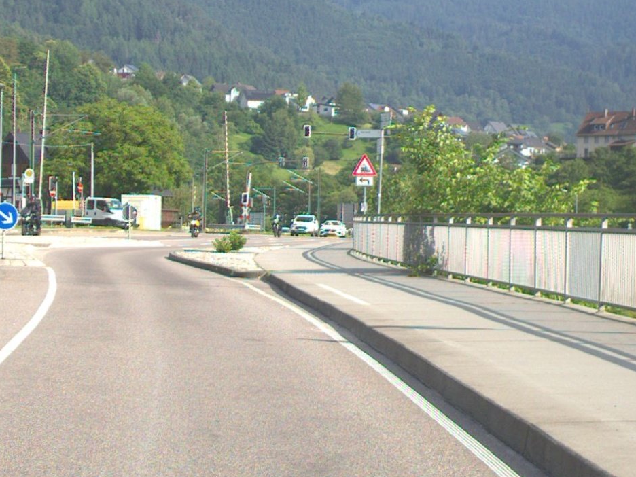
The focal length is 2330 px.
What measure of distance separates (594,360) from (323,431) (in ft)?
14.9

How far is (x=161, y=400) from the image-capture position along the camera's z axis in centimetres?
1736

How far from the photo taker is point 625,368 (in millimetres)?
18276

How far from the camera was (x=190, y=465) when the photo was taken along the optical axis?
43.1ft

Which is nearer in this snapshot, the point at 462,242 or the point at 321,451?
the point at 321,451

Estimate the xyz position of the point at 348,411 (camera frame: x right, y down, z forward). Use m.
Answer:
(0.22, 1.23, 16.71)

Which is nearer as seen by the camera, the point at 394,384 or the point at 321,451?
the point at 321,451

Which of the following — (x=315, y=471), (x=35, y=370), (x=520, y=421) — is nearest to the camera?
(x=315, y=471)

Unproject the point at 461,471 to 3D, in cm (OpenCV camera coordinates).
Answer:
(80, 130, 1313)

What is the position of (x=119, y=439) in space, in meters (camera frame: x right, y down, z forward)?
(-1.24, 1.25, 14.47)

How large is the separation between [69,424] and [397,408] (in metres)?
2.85

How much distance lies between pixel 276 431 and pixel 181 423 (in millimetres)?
734

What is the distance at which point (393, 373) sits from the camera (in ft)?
66.2

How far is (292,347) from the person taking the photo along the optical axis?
943 inches

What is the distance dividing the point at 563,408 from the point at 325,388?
403 centimetres

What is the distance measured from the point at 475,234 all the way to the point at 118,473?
29.9 metres

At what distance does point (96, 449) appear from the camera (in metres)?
13.9

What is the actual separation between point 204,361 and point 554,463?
819 centimetres

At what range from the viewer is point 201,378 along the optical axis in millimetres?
19347

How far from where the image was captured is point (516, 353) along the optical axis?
2015 centimetres

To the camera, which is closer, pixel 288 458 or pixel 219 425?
pixel 288 458

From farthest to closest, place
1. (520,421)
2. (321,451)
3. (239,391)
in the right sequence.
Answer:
(239,391), (520,421), (321,451)

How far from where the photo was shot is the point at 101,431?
589 inches
